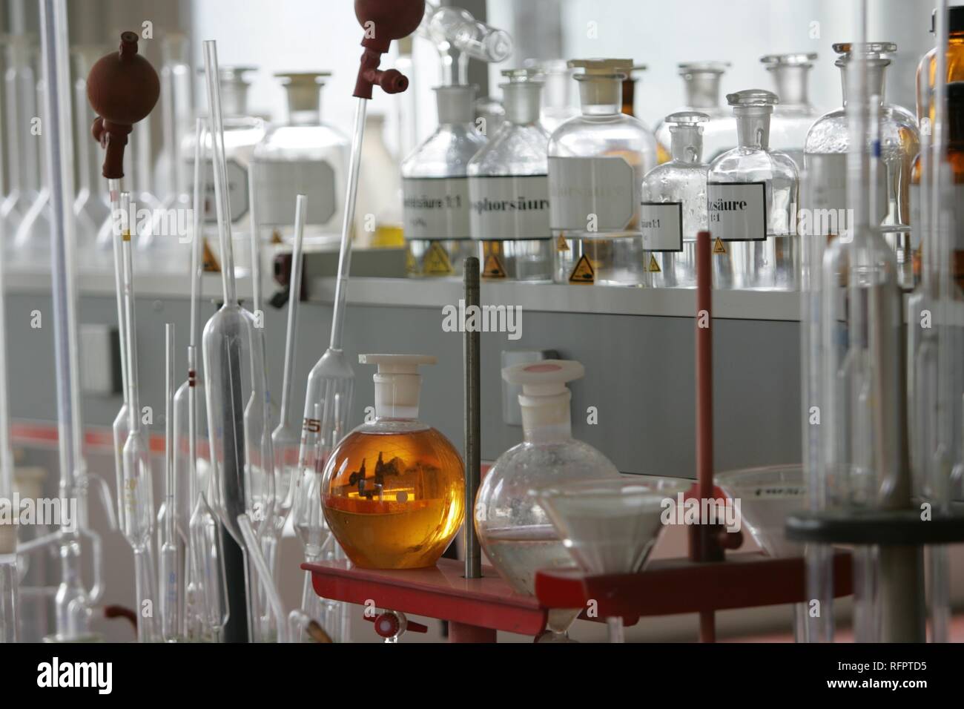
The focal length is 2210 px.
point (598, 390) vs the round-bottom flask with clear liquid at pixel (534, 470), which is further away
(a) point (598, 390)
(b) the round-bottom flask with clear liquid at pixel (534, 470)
a
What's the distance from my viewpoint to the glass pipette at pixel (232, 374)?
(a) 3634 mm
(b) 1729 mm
b
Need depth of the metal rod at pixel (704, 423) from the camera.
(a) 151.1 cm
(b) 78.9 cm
a
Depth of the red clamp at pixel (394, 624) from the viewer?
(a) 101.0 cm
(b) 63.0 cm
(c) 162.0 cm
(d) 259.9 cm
c
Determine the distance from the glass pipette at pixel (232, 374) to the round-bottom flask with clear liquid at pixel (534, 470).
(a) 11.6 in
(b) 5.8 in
a
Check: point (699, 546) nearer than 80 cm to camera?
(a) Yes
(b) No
b
